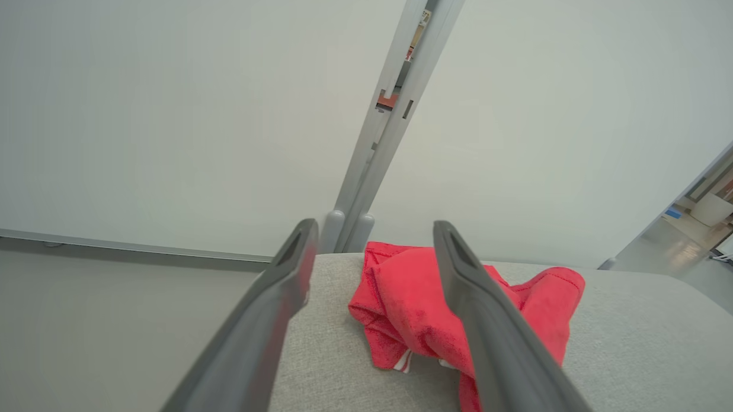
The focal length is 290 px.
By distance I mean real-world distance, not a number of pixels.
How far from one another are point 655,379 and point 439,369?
28.9cm

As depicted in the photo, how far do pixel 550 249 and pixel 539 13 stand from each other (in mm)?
659

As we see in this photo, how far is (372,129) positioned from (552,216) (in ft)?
1.870

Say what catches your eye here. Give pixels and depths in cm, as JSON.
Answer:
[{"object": "clothing", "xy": [412, 294], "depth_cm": 22.5}]

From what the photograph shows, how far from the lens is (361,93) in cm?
49.1

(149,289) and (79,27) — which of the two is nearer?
(79,27)

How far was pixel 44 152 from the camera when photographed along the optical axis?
43.3 centimetres

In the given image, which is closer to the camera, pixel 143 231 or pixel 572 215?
pixel 143 231

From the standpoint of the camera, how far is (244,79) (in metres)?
0.439

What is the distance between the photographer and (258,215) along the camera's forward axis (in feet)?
1.937

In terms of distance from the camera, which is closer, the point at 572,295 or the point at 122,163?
the point at 572,295

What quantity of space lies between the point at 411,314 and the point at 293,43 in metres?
0.411

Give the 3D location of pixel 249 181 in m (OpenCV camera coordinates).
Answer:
(-0.220, -0.046, 0.541)

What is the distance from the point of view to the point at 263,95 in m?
0.459

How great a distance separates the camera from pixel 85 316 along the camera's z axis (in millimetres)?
499

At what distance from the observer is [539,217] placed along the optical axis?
768mm

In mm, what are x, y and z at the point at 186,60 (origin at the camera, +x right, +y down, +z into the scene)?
(-260, -211, 408)

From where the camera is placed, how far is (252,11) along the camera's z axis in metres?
0.391
